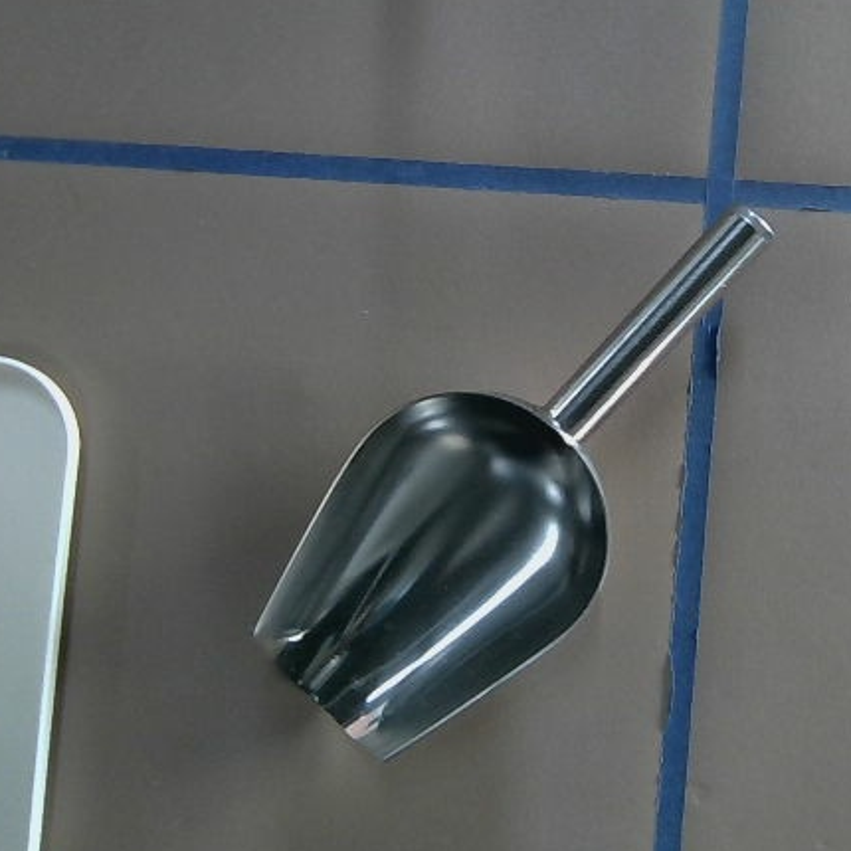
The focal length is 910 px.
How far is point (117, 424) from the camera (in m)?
0.369
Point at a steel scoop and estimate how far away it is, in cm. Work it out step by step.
Pixel: (452, 555)
Endpoints: (309, 696), (765, 224)
Apparent size = √((765 - 309)² + (696 - 224)²) = 656 px
Real size ≈ 23.7 cm
Distance = focal length × real size / apparent size = 910 × 23.7 / 656 = 32.9 cm
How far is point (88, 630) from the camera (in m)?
0.368
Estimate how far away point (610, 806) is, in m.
0.353
